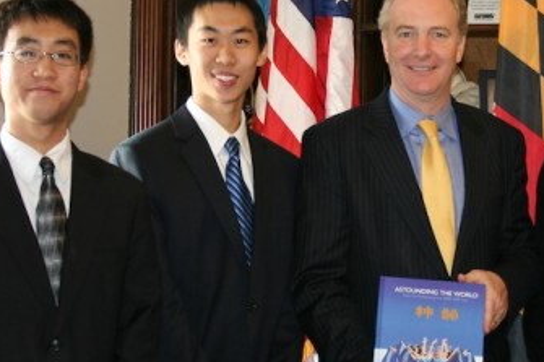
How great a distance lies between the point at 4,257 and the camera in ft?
6.79

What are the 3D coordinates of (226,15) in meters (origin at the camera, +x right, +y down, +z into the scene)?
(-0.09, -0.34, 2.40)

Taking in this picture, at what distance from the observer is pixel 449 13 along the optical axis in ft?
7.32

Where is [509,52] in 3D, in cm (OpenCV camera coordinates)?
(64, -35, 307)

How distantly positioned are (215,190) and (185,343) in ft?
0.98

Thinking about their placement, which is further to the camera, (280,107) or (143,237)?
(280,107)

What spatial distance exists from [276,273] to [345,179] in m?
0.25

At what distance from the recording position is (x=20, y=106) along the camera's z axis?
2161 millimetres

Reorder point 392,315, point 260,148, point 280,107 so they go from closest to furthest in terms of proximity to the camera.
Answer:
point 392,315
point 260,148
point 280,107

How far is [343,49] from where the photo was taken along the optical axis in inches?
127

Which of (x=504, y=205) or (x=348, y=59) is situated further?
(x=348, y=59)

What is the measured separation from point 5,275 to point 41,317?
96 mm

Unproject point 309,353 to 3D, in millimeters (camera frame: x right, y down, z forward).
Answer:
(97, 440, 2993)

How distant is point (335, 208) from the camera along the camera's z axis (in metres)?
2.20

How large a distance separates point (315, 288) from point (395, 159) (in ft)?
0.94

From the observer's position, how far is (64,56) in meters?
2.21

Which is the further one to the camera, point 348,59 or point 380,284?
point 348,59

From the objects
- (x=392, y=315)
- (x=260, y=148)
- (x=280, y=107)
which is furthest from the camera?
(x=280, y=107)

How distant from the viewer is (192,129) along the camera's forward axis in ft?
7.69

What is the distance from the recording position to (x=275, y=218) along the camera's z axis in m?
2.33

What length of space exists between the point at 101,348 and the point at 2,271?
223mm

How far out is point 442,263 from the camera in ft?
7.04

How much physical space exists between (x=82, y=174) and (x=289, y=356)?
0.56m
